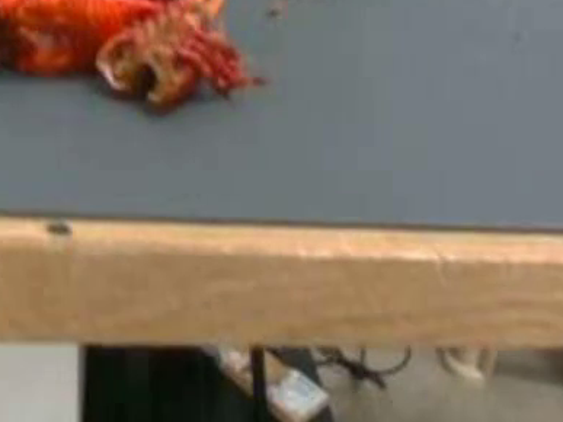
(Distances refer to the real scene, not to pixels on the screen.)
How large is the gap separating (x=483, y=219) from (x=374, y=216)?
0.031 metres

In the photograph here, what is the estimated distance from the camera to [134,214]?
0.560 ft

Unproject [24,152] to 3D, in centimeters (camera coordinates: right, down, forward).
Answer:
(-7.1, -1.2, 18.9)

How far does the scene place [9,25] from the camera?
0.223 meters

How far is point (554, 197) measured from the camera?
0.716 feet

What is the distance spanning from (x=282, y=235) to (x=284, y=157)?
3.7 cm

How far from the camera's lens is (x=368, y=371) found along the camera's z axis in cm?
151.0

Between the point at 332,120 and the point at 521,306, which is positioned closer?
the point at 521,306

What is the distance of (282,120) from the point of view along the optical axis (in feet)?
0.768

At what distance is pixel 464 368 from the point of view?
5.080ft

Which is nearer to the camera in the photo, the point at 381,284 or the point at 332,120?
the point at 381,284

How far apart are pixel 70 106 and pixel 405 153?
106 mm

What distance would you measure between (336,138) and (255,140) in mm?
28

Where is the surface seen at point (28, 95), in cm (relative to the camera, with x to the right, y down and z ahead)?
(-8.2, -2.8, 22.0)

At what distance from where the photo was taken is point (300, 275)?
0.572 feet

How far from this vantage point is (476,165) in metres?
0.228

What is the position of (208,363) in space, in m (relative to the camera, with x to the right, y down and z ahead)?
(-0.140, 0.211, 1.307)

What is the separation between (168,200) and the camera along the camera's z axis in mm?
180

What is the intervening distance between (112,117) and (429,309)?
103 millimetres

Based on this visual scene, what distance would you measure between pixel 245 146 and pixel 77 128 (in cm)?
5.0
